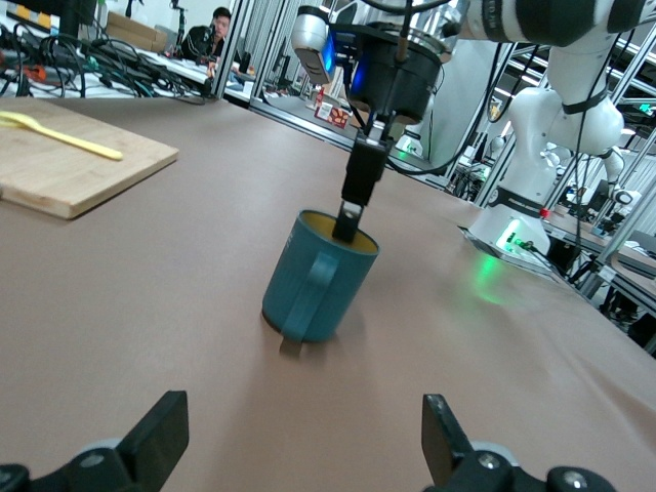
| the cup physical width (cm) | 7.2 |
